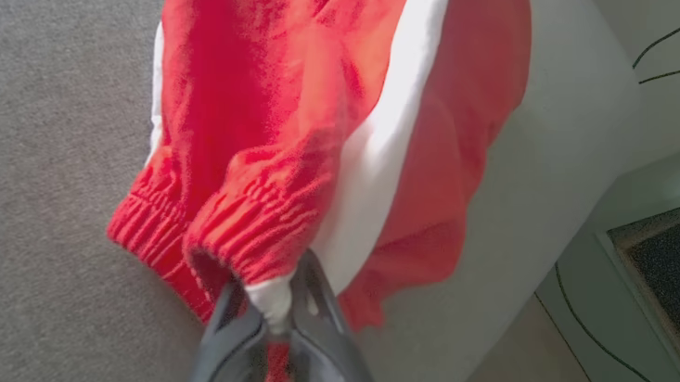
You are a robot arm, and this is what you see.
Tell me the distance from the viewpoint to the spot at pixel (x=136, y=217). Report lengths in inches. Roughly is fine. 5 inches
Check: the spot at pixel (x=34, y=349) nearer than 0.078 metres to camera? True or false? false
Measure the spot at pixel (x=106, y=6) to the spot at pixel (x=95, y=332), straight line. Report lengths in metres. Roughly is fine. 0.12 metres
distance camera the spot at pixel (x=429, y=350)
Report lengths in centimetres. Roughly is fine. 22 centimetres
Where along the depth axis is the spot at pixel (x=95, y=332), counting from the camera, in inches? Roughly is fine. 5 inches
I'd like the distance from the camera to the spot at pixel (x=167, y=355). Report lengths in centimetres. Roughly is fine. 13 centimetres
